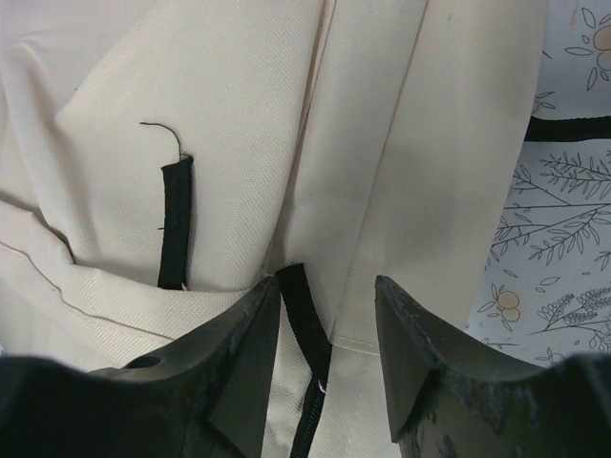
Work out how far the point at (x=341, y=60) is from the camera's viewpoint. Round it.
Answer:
15 cm
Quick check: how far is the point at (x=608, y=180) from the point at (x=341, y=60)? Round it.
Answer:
14 cm
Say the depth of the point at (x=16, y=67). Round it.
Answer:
21 cm
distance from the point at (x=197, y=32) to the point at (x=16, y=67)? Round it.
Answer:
11 cm
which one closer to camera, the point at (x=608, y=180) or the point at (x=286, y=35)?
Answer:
the point at (x=286, y=35)
